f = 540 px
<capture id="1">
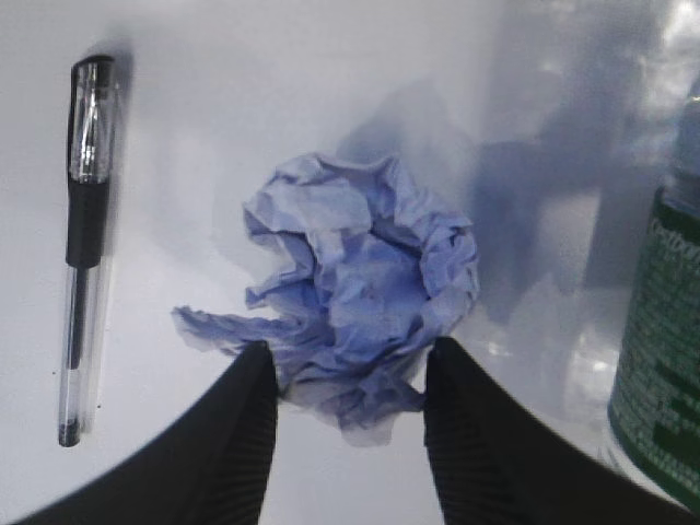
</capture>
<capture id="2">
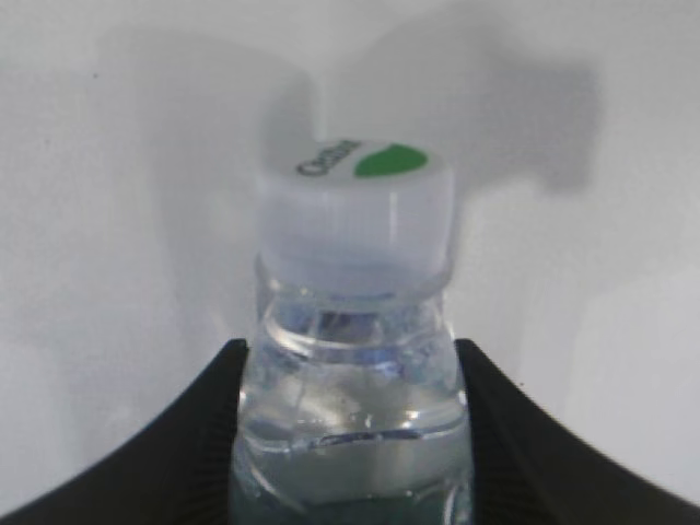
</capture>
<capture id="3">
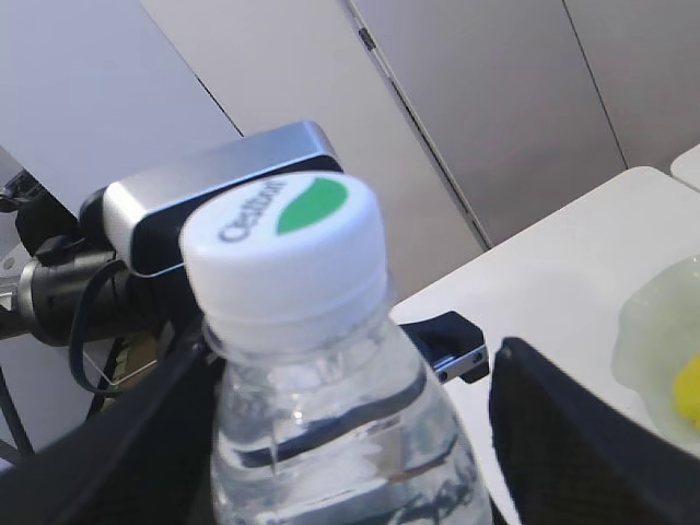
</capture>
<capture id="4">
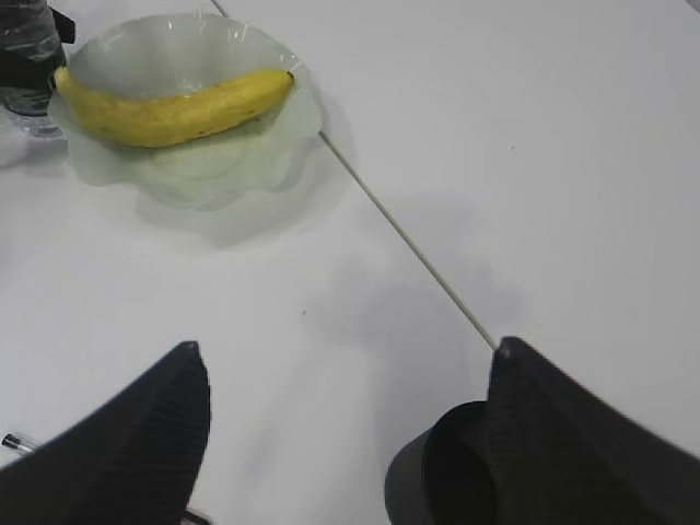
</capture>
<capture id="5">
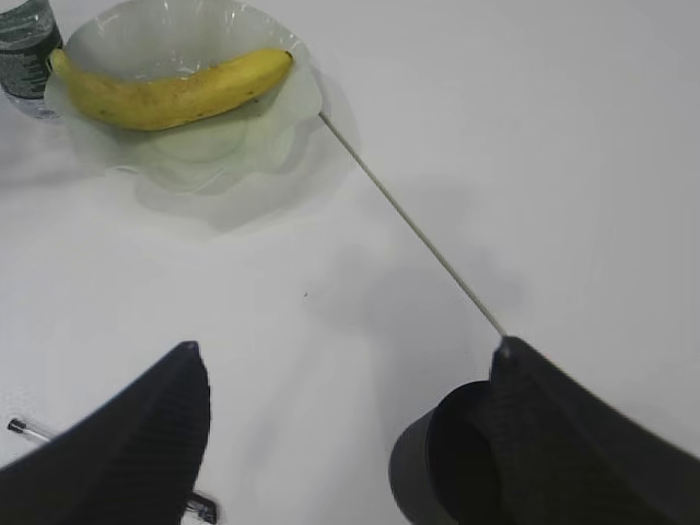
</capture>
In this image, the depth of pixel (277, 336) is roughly 42 centimeters.
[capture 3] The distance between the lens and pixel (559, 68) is 123 centimeters.
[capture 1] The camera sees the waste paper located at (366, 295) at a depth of 12 centimeters.
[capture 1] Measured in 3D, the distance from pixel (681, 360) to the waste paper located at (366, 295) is 6 centimeters.
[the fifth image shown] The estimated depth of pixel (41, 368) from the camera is 38 centimeters.
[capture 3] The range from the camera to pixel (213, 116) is 115 centimeters.
